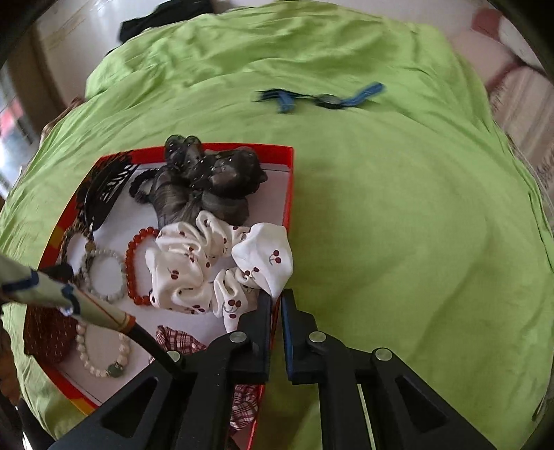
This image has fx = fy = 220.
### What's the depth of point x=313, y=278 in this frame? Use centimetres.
15.6

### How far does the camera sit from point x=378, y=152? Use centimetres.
23.8

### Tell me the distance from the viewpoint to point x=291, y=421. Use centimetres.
9.4

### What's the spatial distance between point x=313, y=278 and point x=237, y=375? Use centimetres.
10.5

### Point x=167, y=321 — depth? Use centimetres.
12.6

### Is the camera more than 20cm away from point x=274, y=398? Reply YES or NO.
NO

